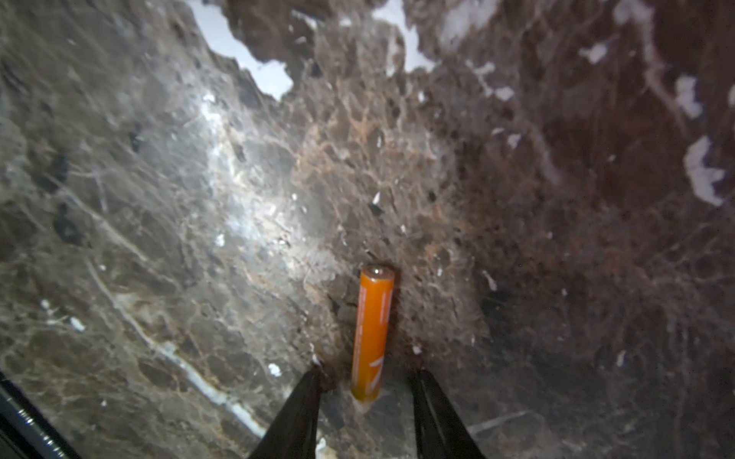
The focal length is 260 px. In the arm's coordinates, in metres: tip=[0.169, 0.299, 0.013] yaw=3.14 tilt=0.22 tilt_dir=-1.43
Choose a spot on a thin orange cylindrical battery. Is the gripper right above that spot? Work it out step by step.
Thin orange cylindrical battery: pixel (379, 276)
Going straight down, the gripper lands at: (361, 385)
Error right in the picture ≈ 0.005 m
Error up in the picture ≈ 0.042 m
Picture right, in the arm's axes = (cos(yaw), sin(yaw)) = (cos(3.14), sin(3.14)) = (-1.000, 0.002)
Picture up, in the arm's axes = (-sin(yaw), cos(yaw)) = (-0.002, -1.000)
Move = error right · picture right + error up · picture up = 0.005 · (-1.000, 0.002) + 0.042 · (-0.002, -1.000) = (-0.005, -0.042) m
Target = tip + move = (0.169, 0.299) + (-0.005, -0.042) = (0.164, 0.257) m
Length of the move = √((-0.005)² + (-0.042)²) = 0.042 m
Lined up (within 0.02 m)? 0.042 ≥ 0.02, so no
